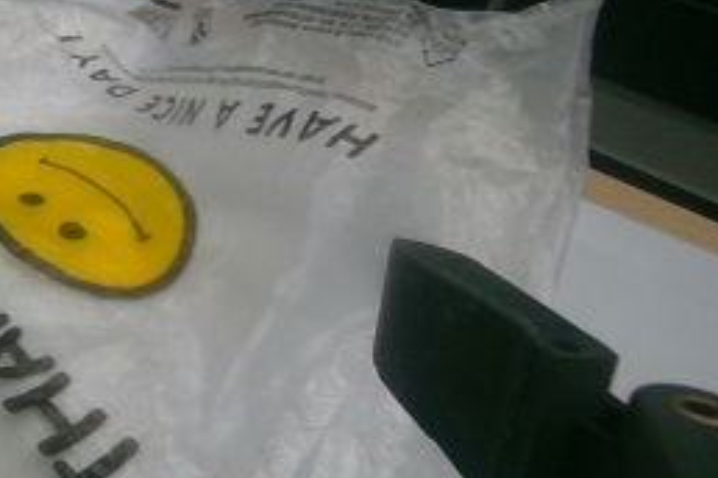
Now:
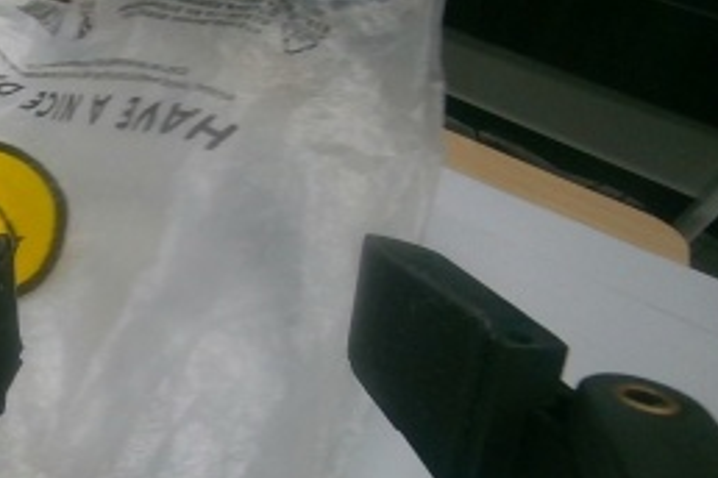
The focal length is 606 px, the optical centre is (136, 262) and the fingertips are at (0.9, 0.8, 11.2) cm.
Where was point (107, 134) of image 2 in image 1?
[235, 139]
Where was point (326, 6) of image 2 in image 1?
[464, 20]
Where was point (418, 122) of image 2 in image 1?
[563, 138]
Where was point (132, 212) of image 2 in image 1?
[267, 216]
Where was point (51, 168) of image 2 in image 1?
[174, 169]
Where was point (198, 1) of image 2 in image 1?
[332, 12]
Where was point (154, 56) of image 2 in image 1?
[287, 65]
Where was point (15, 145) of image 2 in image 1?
[135, 146]
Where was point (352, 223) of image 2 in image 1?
[488, 236]
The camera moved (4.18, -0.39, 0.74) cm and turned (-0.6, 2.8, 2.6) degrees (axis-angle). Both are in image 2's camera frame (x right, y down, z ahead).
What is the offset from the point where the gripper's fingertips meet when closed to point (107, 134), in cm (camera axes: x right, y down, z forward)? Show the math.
Match in image 1: (235, 139)
Lens distortion: small
Corrected for the turn = (235, 139) rotated by (0.6, -2.8, -2.6) degrees = (199, 130)
Shift in x = 199 − 107 = 92 px
Pixels from centre = 199 − 136 = 63 px
Depth = (focal length × move right − pixels from centre × move ahead) ÷ shift = (606 × 4.18 − 63 × 0.74) ÷ 92 = (2533.08 − 46.62) ÷ 92 = 2486.46 ÷ 92 = 27.0 cm
Right of the camera = (x − centre x) × depth ÷ focal length = (107 − 136) × 27.0 ÷ 606 = -1.3 cm
Down from the camera = (y − centre y) × depth ÷ focal length = (134 − 262) × 27.0 ÷ 606 = -5.7 cm
From the fingertips = (right, down, depth) − fingertips = (-1.3, -5.7, 27.0) − (0.9, 0.8, 11.2) = (-2.2, -6.5, 15.8) cm
Is that point where the fingertips would close? no
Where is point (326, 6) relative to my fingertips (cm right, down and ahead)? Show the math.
Match in image 1: (464, 20)
Lens distortion: small
Corrected for the turn = (464, 20) rotated by (0.6, -2.8, -2.6) degrees = (417, 5)
Shift in x = 417 − 326 = 91 px
Pixels from centre = 417 − 136 = 281 px
Depth = (focal length × move right − pixels from centre × move ahead) ÷ shift = (606 × 4.18 − 281 × 0.74) ÷ 91 = (2533.08 − 207.94) ÷ 91 = 2325.14 ÷ 91 = 25.6 cm
Right of the camera ≈ 8.1 cm
Down from the camera ≈ -10.9 cm
From the fingertips = (right, down, depth) − fingertips = (8.1, -10.9, 25.6) − (0.9, 0.8, 11.2) = (7.2, -11.7, 14.4) cm
Is that point where the fingertips would close? no
